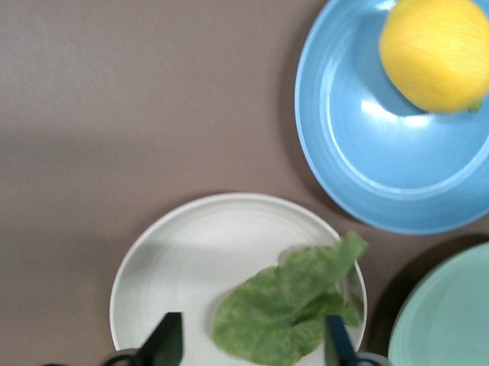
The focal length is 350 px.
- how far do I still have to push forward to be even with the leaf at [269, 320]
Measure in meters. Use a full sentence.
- Looking down the gripper's axis, the fingertips are behind the leaf at [269, 320] by 0.119 m.
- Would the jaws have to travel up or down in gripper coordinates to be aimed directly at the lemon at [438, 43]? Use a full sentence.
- In the gripper's frame, the vertical direction toward the lemon at [438, 43] is up.
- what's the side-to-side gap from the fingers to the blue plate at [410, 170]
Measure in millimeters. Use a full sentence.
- The lateral offset of the blue plate at [410, 170] from the gripper fingertips is 116 mm right.
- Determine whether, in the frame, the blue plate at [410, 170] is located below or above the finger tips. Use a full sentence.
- The blue plate at [410, 170] appears above the finger tips in the frame.
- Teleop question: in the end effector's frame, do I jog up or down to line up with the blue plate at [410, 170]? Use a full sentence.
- In gripper coordinates, pointing straight at the blue plate at [410, 170] requires the gripper to move up.
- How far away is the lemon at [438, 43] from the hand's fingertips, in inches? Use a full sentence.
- The lemon at [438, 43] is located 7.6 in from the end effector's fingertips.
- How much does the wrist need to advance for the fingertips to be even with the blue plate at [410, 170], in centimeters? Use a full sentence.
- Moving straight along its axis, the tool tip reaches the level of the blue plate at [410, 170] after 12.2 cm.
